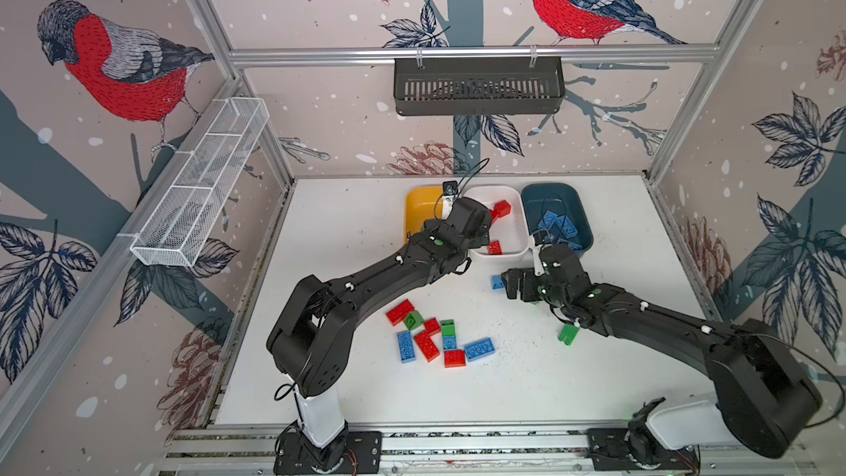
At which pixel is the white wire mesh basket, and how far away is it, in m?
(206, 168), 0.821 m
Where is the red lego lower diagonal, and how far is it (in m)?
(424, 341), 0.870 m
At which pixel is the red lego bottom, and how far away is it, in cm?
(455, 358), 85.3 cm
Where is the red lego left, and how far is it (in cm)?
(397, 315), 91.2 cm
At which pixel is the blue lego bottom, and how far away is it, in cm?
(482, 348), 86.1 cm
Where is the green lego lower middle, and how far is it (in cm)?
(447, 325), 89.7 cm
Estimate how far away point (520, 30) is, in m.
0.944
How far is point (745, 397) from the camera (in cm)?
42.7
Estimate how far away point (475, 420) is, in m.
0.798
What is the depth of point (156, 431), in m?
0.730
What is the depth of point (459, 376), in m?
0.843
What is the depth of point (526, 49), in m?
0.941
